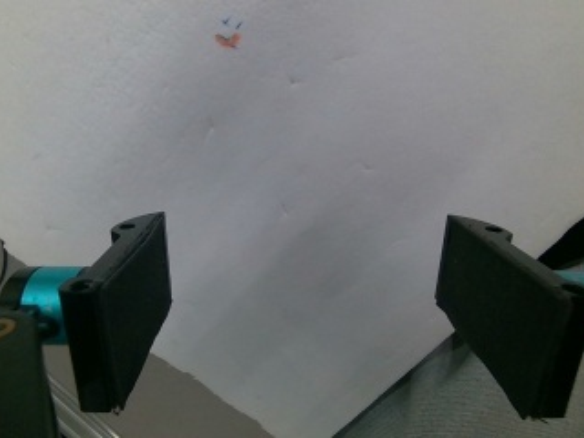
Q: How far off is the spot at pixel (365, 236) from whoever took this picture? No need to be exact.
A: 161 mm
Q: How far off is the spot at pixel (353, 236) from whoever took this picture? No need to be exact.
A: 162 mm
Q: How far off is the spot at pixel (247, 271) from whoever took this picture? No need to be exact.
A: 167 mm
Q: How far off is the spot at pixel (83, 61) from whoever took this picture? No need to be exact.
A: 153 mm
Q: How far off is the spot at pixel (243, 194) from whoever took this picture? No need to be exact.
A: 161 mm
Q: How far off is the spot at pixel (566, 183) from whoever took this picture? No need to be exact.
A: 153 mm
